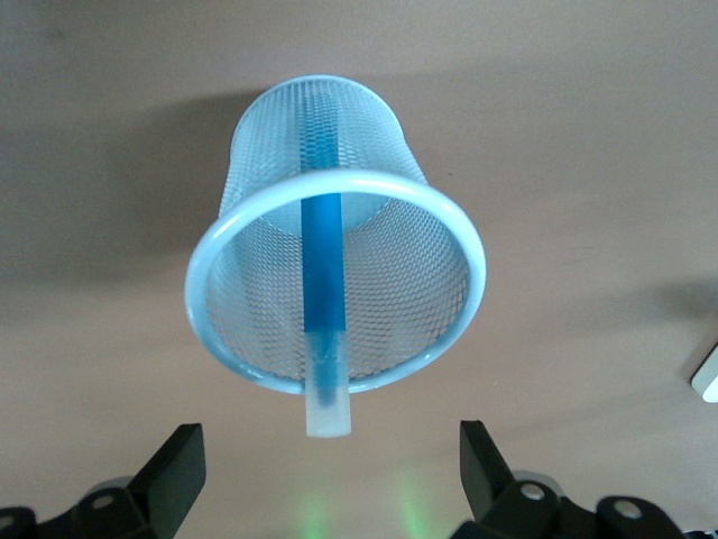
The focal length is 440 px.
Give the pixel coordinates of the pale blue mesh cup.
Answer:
(249,213)

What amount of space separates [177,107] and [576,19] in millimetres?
171

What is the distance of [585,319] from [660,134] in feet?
0.471

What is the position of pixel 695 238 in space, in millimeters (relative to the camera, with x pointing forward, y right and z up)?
(282, 218, 21)

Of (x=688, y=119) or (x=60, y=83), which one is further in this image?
(x=688, y=119)

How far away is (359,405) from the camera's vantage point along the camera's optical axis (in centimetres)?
34.4

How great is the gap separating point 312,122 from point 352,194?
0.216 ft

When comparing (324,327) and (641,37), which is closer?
(324,327)

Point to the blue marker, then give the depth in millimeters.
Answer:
(323, 257), 141 millimeters

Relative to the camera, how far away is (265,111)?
6.63 inches

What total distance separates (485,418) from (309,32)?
13.55 inches

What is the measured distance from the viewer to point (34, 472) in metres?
0.329

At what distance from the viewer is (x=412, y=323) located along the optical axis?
0.171m

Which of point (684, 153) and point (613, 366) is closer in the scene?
point (684, 153)

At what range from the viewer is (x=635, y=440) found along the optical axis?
481 millimetres

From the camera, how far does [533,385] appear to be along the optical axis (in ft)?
1.209

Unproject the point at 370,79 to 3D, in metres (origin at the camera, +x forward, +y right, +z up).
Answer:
(0.184, 0.004, 0.082)

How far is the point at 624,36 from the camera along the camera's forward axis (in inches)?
7.45

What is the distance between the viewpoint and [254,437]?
1.140 ft
